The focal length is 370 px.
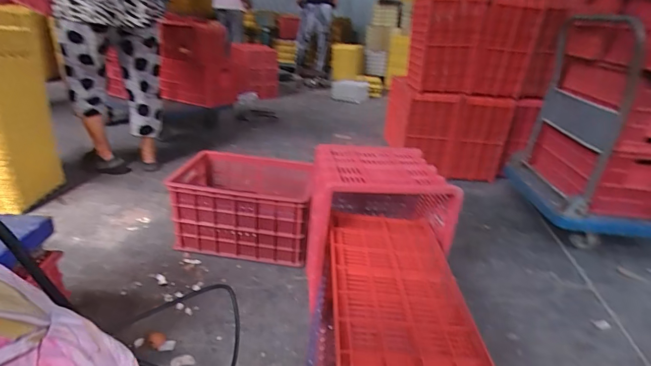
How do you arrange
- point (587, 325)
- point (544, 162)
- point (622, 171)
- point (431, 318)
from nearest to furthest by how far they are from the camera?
point (431, 318) < point (587, 325) < point (622, 171) < point (544, 162)

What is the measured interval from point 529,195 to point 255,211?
1.181 m

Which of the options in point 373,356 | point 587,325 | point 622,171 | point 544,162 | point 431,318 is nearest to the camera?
point 373,356

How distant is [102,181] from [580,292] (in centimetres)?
205.6

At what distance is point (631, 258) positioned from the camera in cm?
145.8

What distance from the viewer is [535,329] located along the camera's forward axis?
3.492ft

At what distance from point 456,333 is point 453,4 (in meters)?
1.386

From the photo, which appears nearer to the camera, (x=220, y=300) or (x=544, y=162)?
(x=220, y=300)

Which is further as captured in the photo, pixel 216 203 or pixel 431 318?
pixel 216 203

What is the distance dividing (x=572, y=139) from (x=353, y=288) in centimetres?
131.5

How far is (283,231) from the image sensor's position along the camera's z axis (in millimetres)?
1199

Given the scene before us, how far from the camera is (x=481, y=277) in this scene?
4.067ft

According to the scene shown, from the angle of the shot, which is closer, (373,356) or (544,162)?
(373,356)

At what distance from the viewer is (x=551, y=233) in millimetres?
1530

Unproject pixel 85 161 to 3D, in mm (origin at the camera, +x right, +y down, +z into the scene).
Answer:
(-1171, -105, 1787)

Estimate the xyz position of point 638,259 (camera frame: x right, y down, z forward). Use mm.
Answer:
(1240, 305, 1451)

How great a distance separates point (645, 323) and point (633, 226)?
0.370 metres

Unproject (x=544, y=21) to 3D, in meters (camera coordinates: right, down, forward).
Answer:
(0.990, -0.730, 1.653)

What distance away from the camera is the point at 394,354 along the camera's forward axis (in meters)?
0.595

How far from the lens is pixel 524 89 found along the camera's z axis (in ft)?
5.789

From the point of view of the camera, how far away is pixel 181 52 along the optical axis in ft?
7.791

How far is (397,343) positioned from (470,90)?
1.552 metres

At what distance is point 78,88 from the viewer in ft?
5.260
